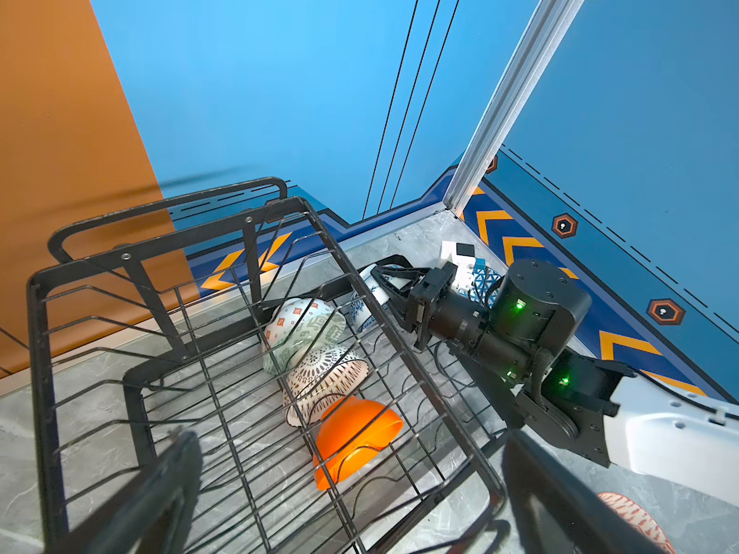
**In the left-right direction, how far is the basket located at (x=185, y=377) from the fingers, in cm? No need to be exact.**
My estimate is 22 cm to the left.

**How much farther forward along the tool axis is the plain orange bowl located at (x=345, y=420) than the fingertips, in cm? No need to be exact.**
18 cm ahead.

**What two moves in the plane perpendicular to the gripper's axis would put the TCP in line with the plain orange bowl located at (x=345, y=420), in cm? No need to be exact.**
Go 1 cm to the left and 21 cm down.

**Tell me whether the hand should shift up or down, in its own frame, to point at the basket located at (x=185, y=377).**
In the gripper frame, the vertical direction toward the basket located at (x=185, y=377) is down.

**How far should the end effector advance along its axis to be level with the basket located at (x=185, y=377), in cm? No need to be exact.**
Approx. 25 cm.

